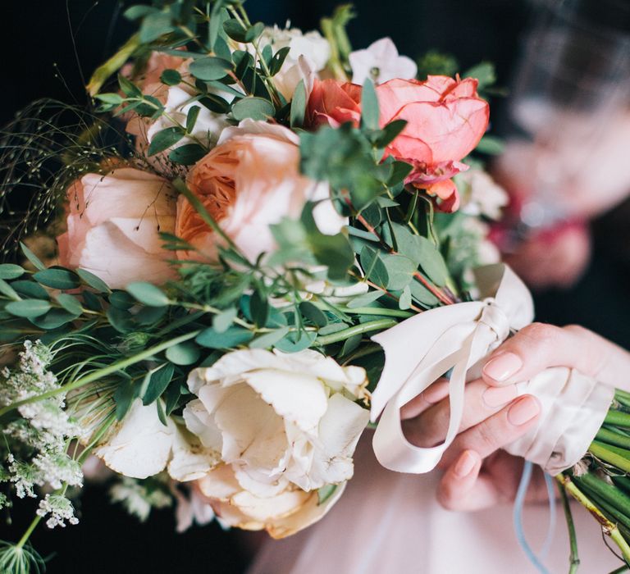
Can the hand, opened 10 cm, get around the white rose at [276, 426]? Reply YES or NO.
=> YES
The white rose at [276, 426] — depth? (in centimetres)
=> The white rose at [276, 426] sits about 34.1 cm away.
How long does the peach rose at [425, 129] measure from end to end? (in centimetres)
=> around 6.6 cm
